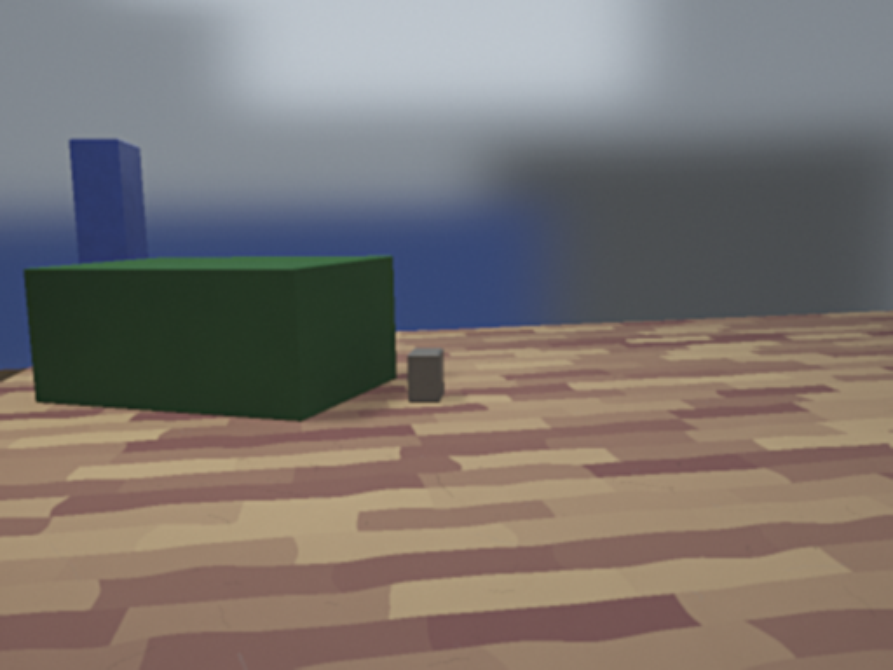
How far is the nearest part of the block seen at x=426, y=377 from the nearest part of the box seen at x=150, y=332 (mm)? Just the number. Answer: 39
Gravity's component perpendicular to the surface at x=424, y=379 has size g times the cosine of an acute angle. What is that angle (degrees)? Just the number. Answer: 90
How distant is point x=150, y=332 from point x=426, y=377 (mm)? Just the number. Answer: 200
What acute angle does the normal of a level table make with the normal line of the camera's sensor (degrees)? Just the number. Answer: 82
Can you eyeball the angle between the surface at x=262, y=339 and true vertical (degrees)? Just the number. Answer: 0
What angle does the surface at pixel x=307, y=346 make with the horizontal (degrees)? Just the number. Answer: 90
